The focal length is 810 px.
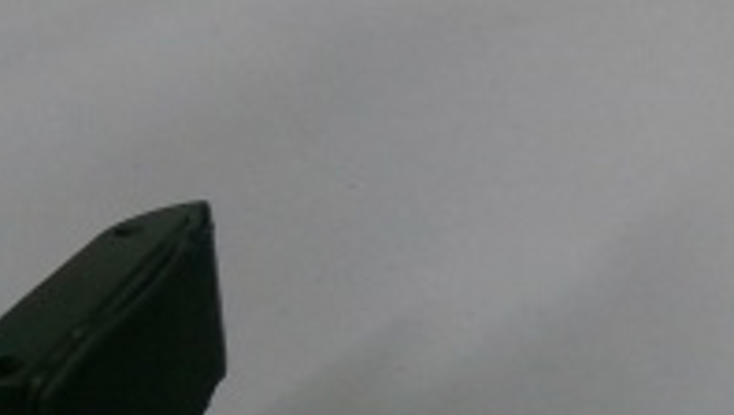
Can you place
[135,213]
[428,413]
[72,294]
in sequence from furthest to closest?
[135,213] > [428,413] > [72,294]

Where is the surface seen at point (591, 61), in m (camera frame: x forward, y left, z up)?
(0.165, -0.048, 0.031)

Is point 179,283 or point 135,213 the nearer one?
point 179,283

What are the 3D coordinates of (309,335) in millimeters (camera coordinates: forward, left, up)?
(137, 9, -21)

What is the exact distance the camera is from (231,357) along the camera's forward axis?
0.448 ft

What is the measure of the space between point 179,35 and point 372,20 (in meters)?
0.041

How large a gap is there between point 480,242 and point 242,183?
46mm

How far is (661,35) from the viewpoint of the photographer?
0.168 metres

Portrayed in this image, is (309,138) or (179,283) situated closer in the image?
(179,283)

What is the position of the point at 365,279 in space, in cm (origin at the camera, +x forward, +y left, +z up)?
(14.2, 0.0, -1.3)

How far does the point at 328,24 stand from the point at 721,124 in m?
0.085

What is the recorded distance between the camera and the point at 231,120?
16.3cm

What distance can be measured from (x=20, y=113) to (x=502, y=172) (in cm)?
9.5

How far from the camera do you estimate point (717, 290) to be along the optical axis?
0.136m

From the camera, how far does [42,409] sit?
64 mm

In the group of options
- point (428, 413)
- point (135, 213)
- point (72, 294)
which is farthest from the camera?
point (135, 213)

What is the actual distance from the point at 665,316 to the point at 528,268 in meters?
0.025

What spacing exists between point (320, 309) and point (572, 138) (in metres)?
0.059

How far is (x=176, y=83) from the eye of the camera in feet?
0.554

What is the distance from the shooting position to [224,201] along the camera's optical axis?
0.153m

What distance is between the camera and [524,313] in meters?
0.137

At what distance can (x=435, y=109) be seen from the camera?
161 millimetres

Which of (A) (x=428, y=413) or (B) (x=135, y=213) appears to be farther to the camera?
(B) (x=135, y=213)
